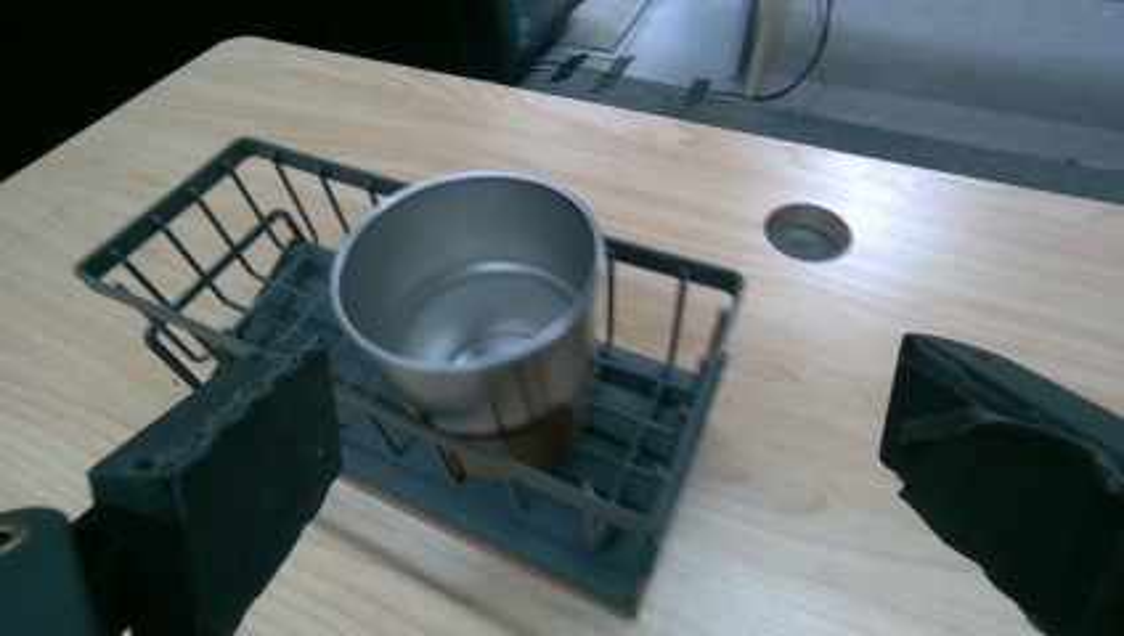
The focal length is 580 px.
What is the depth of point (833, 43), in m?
1.641
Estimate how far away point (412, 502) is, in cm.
24.3
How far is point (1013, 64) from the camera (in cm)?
151.6
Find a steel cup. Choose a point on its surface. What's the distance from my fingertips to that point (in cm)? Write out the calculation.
Where the fingertips would meet: at (606, 351), depth ≈ 11.2 cm
Steel cup: at (467, 303), depth ≈ 22.4 cm
Forward = object depth - fingertip depth = 22.4 - 11.2 = 11.2 cm
Right of the fingertips ≈ -4.5 cm
Down from the fingertips ≈ -1.2 cm
Total distance = √(forward² + right² + down²) = √(11.2² + (-4.5)² + (-1.2)²) = 12.1 cm
